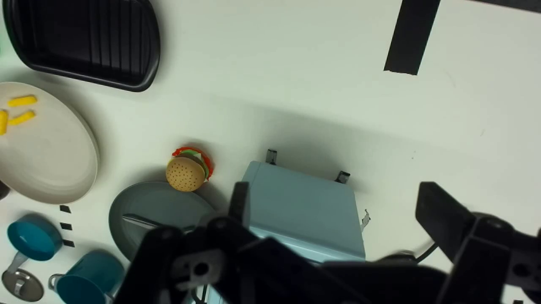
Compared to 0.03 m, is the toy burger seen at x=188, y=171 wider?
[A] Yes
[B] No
A
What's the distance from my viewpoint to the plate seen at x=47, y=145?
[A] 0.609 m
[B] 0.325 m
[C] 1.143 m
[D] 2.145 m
A
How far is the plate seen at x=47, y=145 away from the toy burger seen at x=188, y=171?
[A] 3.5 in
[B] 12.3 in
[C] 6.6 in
B
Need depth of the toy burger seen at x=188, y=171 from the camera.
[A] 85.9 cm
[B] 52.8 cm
B
